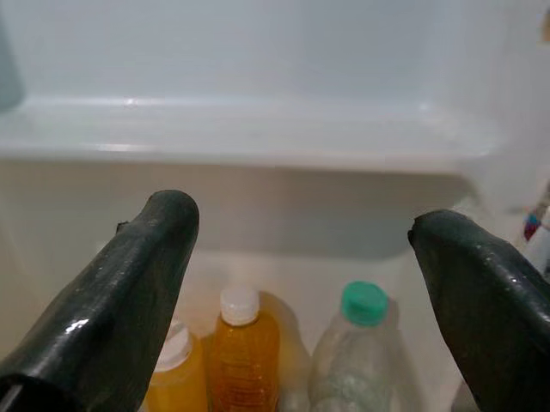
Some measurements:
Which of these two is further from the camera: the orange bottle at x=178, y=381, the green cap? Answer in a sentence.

Of the orange bottle at x=178, y=381 and the green cap, the one sitting further away is the orange bottle.

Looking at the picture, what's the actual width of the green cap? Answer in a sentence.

The real width of the green cap is roughly 2.9 cm.

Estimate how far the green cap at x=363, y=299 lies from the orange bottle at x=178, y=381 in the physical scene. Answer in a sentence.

The orange bottle at x=178, y=381 and the green cap at x=363, y=299 sit about 16.0 cm from each other.

